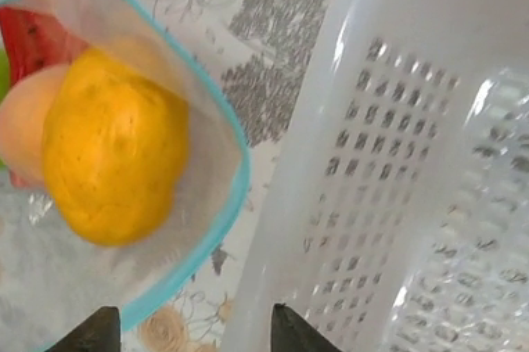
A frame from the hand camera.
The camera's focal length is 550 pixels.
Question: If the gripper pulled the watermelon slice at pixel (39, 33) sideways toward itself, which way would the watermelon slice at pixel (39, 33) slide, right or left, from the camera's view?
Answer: right

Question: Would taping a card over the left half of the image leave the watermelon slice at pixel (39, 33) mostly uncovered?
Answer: no

